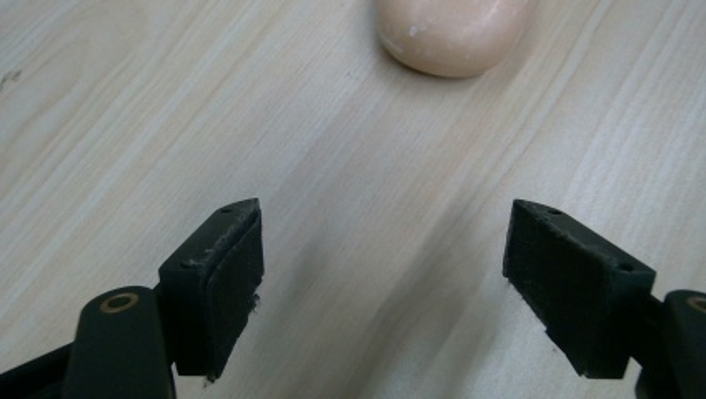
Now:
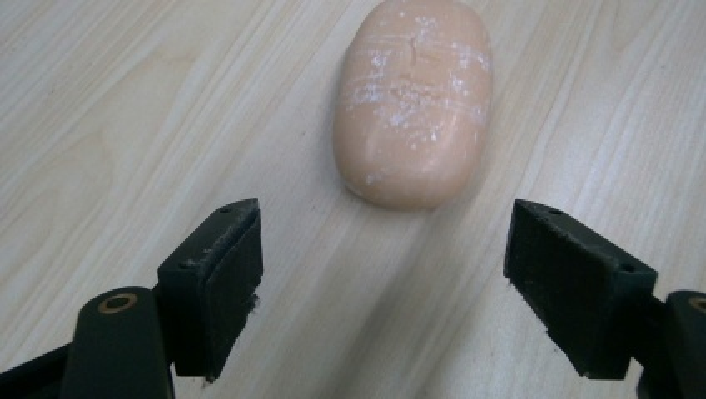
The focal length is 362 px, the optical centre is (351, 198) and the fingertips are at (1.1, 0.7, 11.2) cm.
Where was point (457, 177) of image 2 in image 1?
[503, 36]
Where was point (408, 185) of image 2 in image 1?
[453, 37]
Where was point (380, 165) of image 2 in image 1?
[426, 14]
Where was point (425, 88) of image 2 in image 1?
out of view
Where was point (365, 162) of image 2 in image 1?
[411, 9]
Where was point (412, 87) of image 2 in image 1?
out of view
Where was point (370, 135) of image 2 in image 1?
out of view
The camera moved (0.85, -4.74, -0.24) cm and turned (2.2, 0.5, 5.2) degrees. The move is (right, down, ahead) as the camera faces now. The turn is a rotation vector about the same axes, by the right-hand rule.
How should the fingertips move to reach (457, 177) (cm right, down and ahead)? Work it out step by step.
Match in image 1: (503, 36)
Lens distortion: small
Without the rotation = (503, 36) rotated by (-2.2, -0.5, -5.2) degrees = (482, 40)
Parallax in y = 40 - 177 = -137 px
Pixels from centre = 40 - 198 = -158 px
Depth = (focal length · move down - pixels from centre · move ahead) / parallax = (362 · (-4.74) - (-158) · (-0.24)) / (-137) = (-1715.88 - 37.92) / (-137) = -1753.8 / (-137) = 12.8 cm
Right of the camera = (x - centre x) · depth / focal length = (457 - 351) · 12.8 / 362 = 3.7 cm
Down from the camera = (y - centre y) · depth / focal length = (177 - 198) · 12.8 / 362 = -0.7 cm
From the fingertips = (right, down, depth) - fingertips = (3.7, -0.7, 12.8) - (1.1, 0.7, 11.2) = (2.6, -1.4, 1.6) cm
Between the fingers? no
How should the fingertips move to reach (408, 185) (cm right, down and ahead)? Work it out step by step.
Match in image 1: (453, 37)
Lens distortion: small
Without the rotation = (453, 37) rotated by (-2.2, -0.5, -5.2) degrees = (434, 45)
Parallax in y = 45 - 185 = -140 px
Pixels from centre = 45 - 198 = -153 px
Depth = (focal length · move down - pixels from centre · move ahead) / parallax = (362 · (-4.74) - (-153) · (-0.24)) / (-140) = (-1715.88 - 36.72) / (-140) = -1752.6 / (-140) = 12.5 cm
Right of the camera = (x - centre x) · depth / focal length = (408 - 351) · 12.5 / 362 = 2.0 cm
Down from the camera = (y - centre y) · depth / focal length = (185 - 198) · 12.5 / 362 = -0.4 cm
From the fingertips = (right, down, depth) - fingertips = (2.0, -0.4, 12.5) - (1.1, 0.7, 11.2) = (0.9, -1.1, 1.3) cm
Between the fingers? no
